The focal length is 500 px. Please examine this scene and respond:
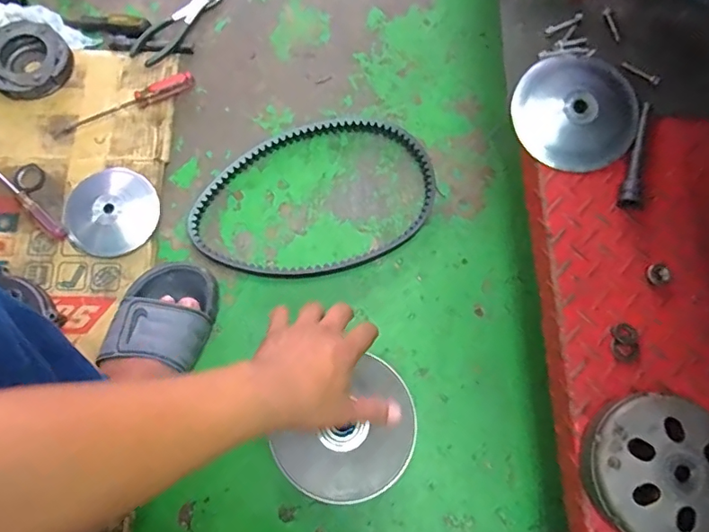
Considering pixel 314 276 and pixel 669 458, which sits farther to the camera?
pixel 314 276

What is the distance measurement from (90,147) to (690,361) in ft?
2.48

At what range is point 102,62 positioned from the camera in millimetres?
716

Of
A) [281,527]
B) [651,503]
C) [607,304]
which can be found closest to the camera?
[651,503]

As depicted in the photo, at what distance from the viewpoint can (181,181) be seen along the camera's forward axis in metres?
0.69

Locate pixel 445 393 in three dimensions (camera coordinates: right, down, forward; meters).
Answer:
(0.111, 0.156, 0.625)

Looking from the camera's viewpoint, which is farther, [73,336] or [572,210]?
[73,336]

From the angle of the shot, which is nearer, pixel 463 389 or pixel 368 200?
pixel 463 389

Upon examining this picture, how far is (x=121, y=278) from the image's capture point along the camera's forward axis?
2.084 ft

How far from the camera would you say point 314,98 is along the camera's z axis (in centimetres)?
72.9

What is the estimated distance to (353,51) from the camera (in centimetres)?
75.2

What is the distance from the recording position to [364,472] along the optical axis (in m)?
0.53

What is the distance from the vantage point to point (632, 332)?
507 millimetres

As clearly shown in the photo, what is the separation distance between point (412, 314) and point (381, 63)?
37.9cm

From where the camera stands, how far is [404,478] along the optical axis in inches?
23.68

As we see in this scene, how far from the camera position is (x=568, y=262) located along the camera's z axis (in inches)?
20.95

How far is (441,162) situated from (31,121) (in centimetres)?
57.7

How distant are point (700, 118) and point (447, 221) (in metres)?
0.30

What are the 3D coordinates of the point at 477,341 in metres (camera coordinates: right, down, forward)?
(0.155, 0.096, 0.645)

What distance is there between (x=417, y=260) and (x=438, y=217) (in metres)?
0.07

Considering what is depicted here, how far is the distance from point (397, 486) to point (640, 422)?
0.28 meters

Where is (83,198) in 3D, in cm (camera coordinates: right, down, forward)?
(-37.3, -9.3, 67.3)

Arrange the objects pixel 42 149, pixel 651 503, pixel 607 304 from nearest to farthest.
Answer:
1. pixel 651 503
2. pixel 607 304
3. pixel 42 149
